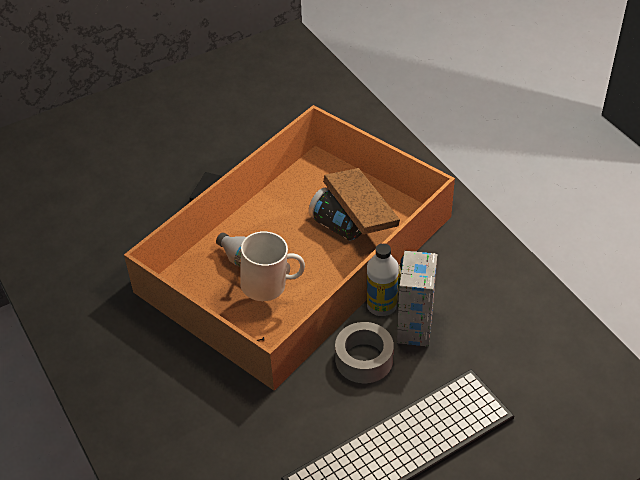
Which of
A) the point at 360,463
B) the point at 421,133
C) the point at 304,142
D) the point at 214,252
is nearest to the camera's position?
the point at 360,463

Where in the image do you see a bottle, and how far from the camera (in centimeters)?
(382, 282), 202.2 centimeters

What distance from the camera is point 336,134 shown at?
237.5 cm

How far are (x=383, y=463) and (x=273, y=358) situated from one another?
0.922ft

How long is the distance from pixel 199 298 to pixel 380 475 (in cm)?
56.4

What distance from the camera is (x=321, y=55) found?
2704 mm

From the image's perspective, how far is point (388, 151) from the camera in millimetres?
2284

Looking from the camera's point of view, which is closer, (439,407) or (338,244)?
(439,407)

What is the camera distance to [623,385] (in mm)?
1968

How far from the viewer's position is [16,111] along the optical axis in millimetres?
2535

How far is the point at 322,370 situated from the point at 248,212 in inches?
18.46

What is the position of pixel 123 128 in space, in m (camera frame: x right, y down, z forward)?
(-0.487, -0.277, 2.526)

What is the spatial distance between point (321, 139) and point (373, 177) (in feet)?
0.528

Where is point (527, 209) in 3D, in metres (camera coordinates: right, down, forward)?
(0.640, -0.094, 3.139)

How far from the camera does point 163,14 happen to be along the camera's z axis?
2578 millimetres

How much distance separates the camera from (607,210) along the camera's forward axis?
3.127m

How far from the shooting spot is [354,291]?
2.062 metres

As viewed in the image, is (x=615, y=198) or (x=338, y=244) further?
(x=615, y=198)
